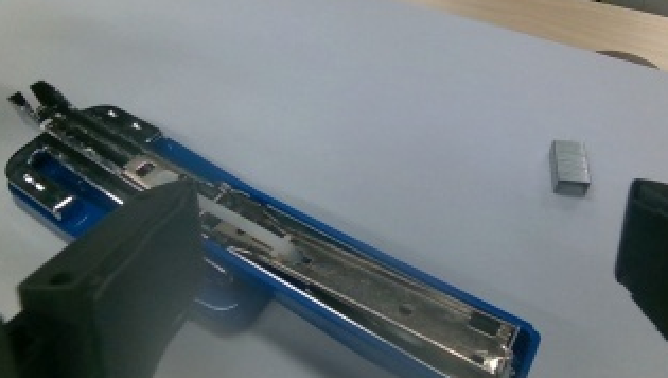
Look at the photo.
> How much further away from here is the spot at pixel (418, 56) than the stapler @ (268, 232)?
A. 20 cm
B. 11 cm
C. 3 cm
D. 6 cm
B
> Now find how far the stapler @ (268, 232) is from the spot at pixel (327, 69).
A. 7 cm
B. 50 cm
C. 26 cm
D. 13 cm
D
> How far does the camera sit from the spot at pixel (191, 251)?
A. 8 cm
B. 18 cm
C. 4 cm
A
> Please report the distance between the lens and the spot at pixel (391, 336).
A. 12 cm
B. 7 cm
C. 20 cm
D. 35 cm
A
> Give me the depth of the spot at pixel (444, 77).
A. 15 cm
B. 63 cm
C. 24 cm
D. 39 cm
C
